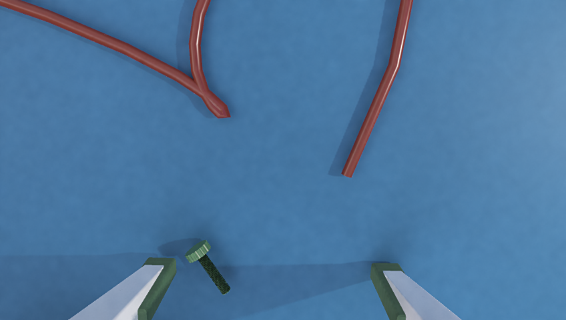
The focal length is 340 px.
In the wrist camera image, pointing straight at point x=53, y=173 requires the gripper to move up.
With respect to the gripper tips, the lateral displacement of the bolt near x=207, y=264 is 0.025 m to the left.
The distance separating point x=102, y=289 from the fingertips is 0.072 m.
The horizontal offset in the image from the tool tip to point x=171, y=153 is 0.038 m to the left.
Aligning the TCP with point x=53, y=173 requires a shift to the left.
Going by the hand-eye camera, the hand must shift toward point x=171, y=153 up.
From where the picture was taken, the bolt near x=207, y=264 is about 0.128 m away.
